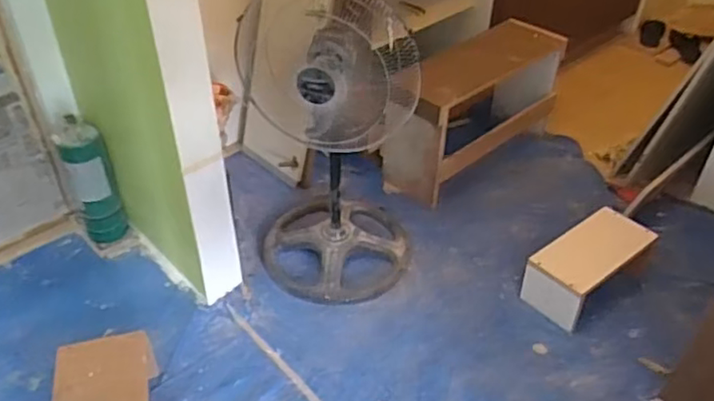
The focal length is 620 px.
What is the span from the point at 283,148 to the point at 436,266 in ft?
2.366

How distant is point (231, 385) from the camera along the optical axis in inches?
65.22

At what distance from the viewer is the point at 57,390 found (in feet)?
4.533

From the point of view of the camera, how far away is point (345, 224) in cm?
201.3

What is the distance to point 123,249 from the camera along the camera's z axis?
200.6cm

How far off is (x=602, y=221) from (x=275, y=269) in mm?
1001

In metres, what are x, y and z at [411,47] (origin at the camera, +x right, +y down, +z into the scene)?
(0.132, -0.377, 1.554)

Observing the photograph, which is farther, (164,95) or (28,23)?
(28,23)

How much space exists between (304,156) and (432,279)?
0.655 meters

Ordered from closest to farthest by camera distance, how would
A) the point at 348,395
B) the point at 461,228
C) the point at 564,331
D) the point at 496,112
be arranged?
the point at 348,395 → the point at 564,331 → the point at 461,228 → the point at 496,112

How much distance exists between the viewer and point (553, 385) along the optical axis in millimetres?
1656

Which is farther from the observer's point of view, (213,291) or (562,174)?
(562,174)

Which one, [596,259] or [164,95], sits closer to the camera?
[164,95]

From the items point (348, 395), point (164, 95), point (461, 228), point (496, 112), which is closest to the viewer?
point (164, 95)

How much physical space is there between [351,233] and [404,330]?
0.363 m

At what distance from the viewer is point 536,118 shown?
2.423 m

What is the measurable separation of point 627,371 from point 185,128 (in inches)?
51.48

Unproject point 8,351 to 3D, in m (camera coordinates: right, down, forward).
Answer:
(-0.992, 0.430, 1.698)

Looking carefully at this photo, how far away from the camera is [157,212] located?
1.901 meters

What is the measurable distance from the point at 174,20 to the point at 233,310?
87.3 cm

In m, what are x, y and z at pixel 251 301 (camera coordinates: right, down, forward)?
(-0.323, 0.309, 1.877)

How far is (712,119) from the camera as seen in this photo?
2.092 m

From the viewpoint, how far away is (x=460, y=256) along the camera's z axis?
203.0cm
